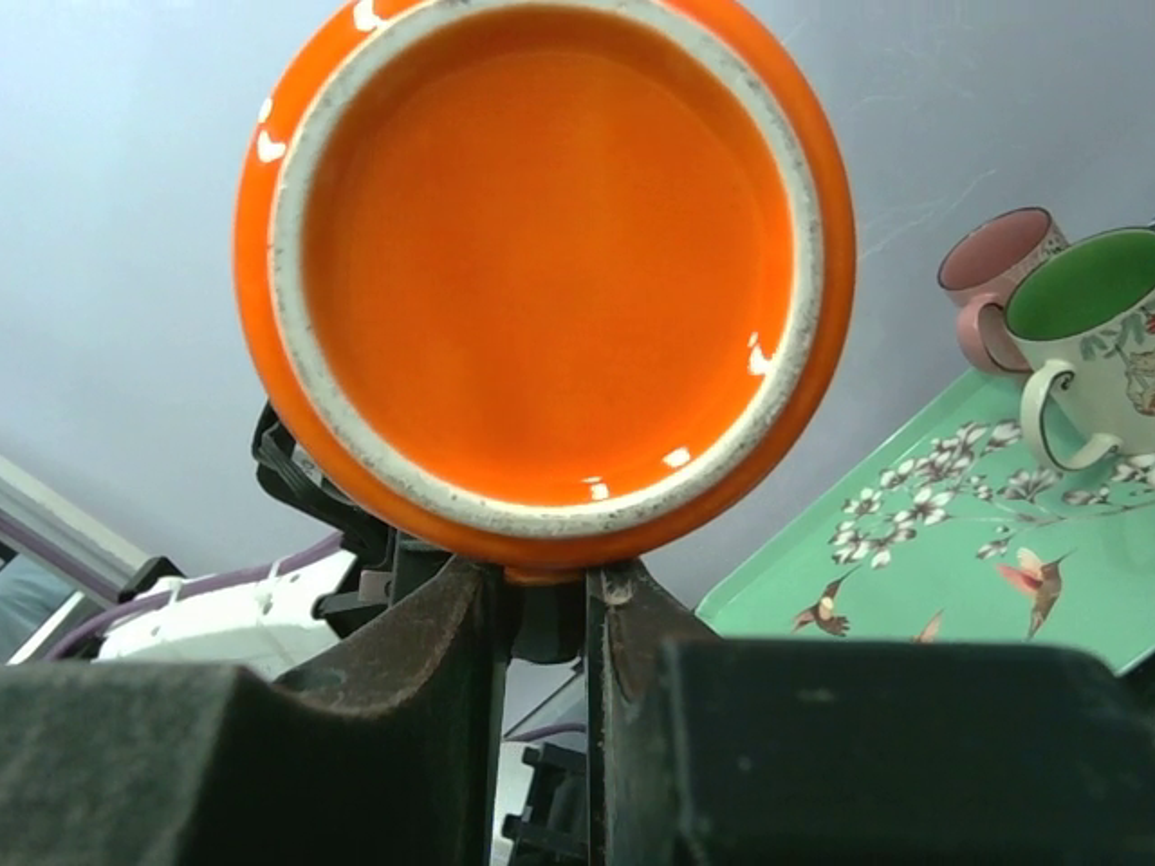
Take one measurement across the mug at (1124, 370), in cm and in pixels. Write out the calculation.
Actual span ≈ 14.4 cm
Opposite edges: (1081, 242), (1151, 451)
Apparent span = √((1151 − 1081)² + (451 − 242)²) = 220 px
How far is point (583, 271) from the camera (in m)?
0.111
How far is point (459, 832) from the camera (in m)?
0.078
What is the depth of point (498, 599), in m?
0.112
